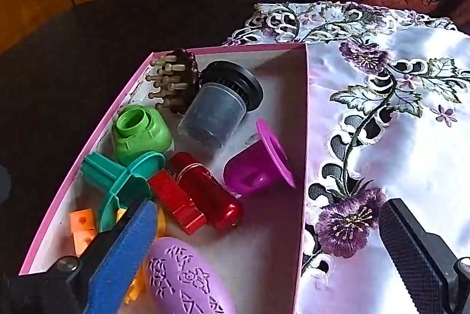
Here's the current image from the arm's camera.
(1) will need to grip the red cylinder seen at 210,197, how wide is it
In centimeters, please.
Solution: About 2.2 centimeters.
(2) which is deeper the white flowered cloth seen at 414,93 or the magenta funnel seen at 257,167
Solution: The white flowered cloth is deeper.
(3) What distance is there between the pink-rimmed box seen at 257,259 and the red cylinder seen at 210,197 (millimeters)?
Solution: It's about 52 millimeters.
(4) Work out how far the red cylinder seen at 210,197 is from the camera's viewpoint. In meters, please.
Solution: Close to 0.195 meters.
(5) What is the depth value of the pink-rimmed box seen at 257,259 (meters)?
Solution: 0.181 meters from the camera.
